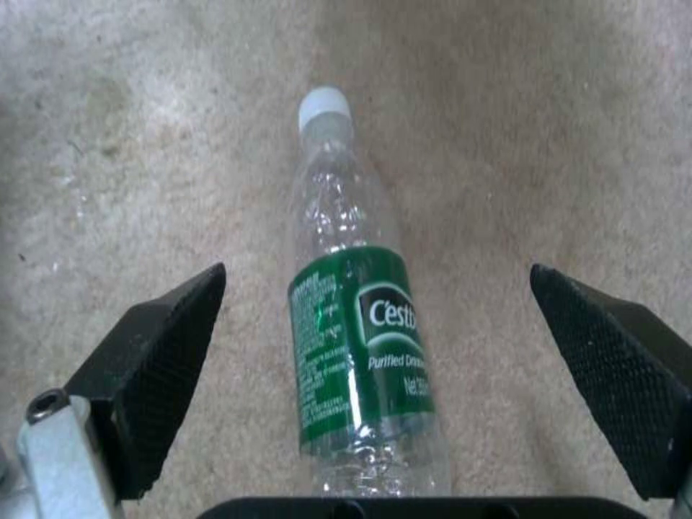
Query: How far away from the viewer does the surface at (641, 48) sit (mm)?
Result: about 239 mm
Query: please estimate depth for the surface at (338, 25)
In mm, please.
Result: about 269 mm
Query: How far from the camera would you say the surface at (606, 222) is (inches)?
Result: about 8.2 in
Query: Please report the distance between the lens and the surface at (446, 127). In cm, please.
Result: about 23.8 cm
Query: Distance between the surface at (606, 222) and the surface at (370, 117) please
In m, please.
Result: about 0.155 m
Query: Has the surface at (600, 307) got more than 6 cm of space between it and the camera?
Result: yes
